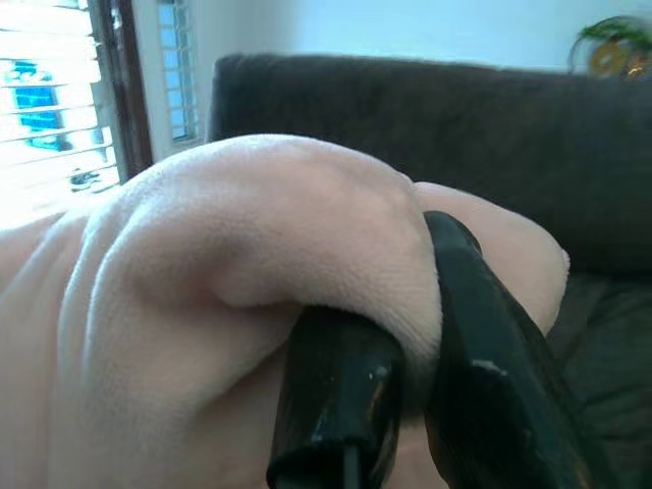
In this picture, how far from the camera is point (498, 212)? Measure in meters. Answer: Approximately 0.109 meters
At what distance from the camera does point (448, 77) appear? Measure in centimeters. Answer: Approximately 47.7 centimeters
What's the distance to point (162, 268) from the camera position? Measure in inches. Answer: Approximately 2.4 inches
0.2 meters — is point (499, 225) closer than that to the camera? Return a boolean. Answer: True
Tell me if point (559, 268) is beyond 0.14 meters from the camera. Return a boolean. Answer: False
